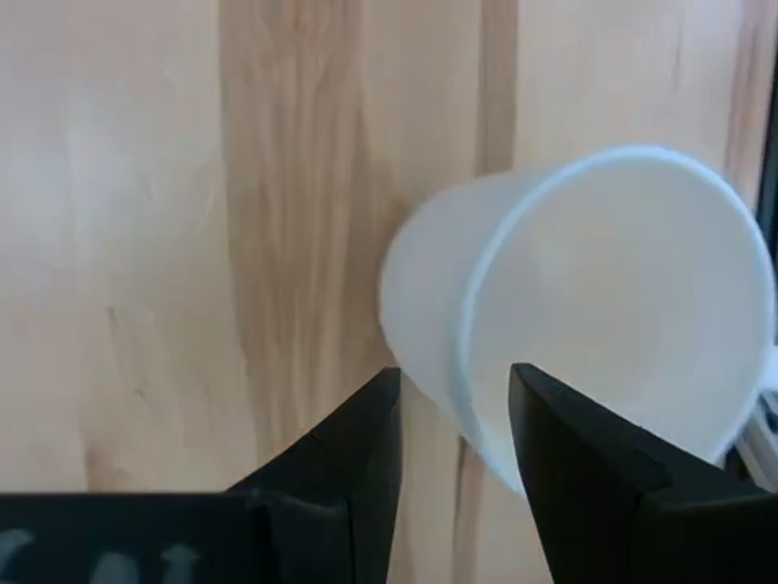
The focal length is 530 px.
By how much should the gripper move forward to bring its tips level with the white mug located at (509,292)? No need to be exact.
10cm

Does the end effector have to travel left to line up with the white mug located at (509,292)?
nope

